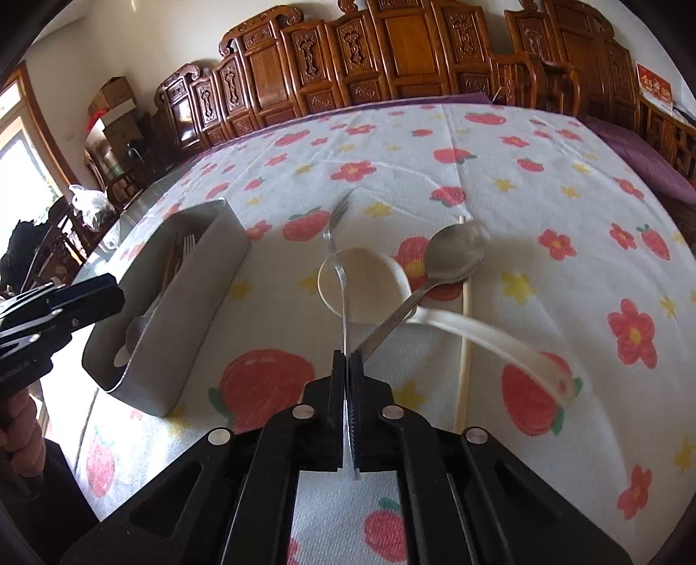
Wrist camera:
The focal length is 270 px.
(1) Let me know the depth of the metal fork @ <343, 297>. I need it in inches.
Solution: 6.7 inches
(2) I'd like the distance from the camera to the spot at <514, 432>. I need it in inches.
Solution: 4.1 inches
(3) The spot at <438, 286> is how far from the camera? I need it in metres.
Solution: 0.173 metres
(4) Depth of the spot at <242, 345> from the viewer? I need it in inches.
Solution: 7.3 inches
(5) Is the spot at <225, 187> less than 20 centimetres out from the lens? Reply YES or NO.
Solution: NO
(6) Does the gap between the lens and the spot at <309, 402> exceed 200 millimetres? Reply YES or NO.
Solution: NO
